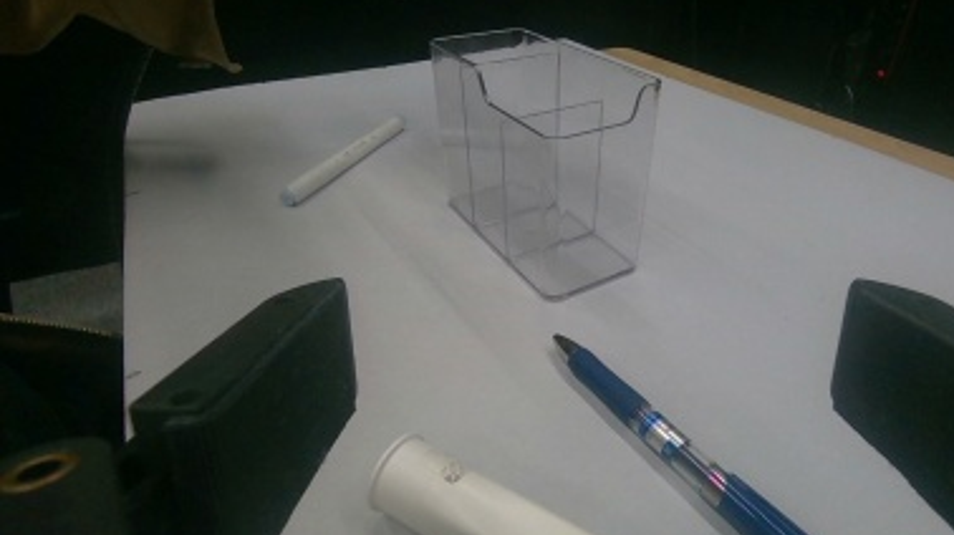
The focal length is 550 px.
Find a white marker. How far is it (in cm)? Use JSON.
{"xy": [339, 162], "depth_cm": 39.0}
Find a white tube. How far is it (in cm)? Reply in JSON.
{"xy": [473, 516], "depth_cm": 15.8}
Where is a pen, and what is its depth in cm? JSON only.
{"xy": [760, 523], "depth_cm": 17.1}
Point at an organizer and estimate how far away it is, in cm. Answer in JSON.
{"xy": [541, 198], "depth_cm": 24.3}
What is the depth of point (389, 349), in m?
0.248
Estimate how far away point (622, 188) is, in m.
0.258
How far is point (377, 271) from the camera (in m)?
0.297
